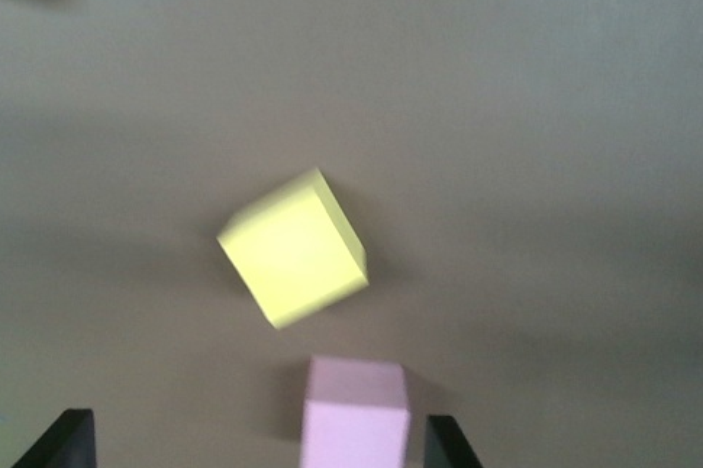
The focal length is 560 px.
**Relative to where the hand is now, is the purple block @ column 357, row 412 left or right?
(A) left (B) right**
B

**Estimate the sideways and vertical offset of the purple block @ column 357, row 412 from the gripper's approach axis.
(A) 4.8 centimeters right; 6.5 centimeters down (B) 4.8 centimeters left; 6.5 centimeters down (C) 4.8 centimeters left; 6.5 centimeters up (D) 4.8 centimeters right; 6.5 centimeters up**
A

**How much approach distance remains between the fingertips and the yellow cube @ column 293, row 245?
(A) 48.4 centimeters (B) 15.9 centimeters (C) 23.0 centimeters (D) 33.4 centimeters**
B

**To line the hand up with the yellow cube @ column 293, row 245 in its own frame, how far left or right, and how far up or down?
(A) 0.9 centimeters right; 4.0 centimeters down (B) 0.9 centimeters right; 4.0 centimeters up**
B

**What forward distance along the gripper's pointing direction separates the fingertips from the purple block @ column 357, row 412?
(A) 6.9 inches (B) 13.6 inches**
A

